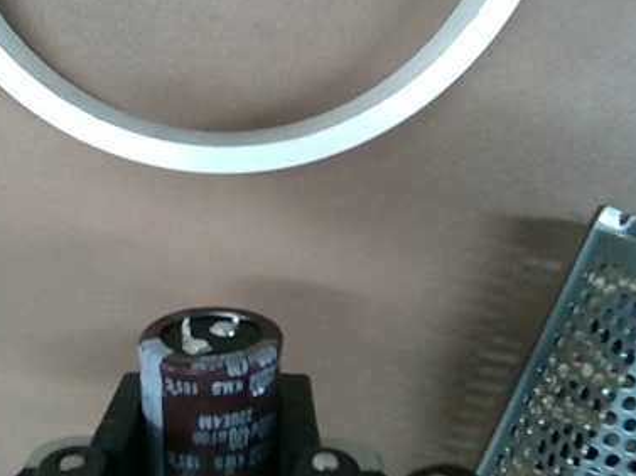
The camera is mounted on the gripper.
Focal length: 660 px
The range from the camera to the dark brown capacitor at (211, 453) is 12.9 centimetres.
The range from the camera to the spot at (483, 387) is 21.4 centimetres.
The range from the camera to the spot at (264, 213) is 19.1 centimetres.
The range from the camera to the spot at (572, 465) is 18.2 centimetres.
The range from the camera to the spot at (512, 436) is 21.1 centimetres.
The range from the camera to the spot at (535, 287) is 20.5 centimetres.
